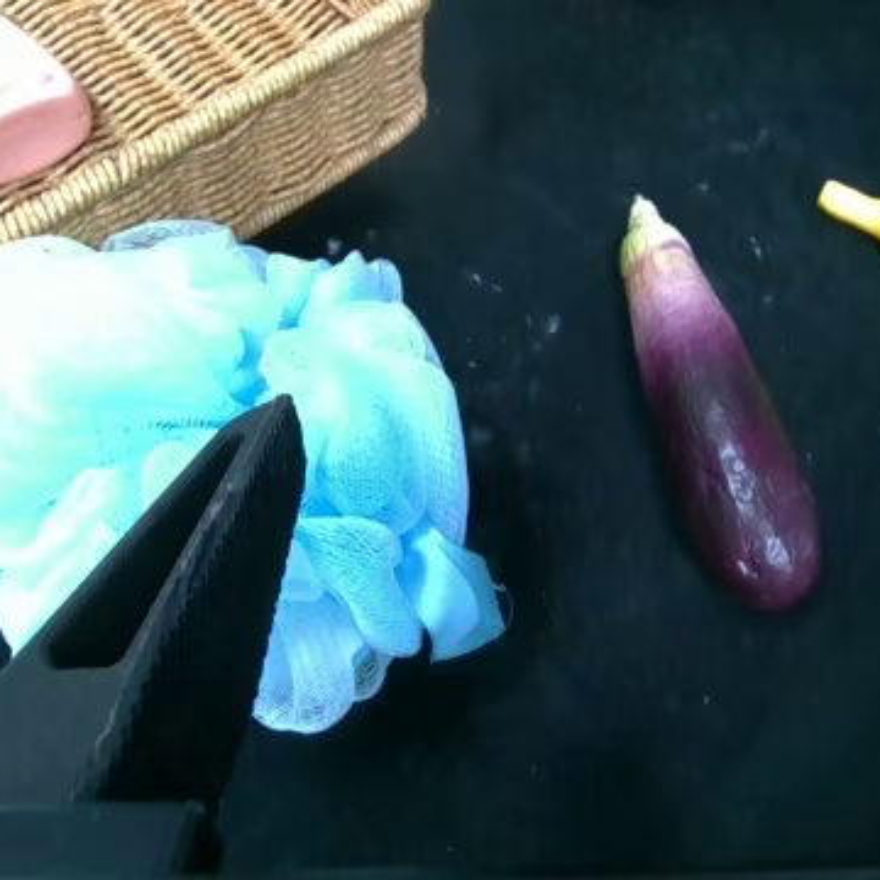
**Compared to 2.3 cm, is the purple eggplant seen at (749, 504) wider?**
yes

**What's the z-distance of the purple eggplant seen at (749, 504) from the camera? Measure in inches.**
approx. 10.1 in

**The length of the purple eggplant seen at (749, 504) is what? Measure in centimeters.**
approx. 15.3 cm

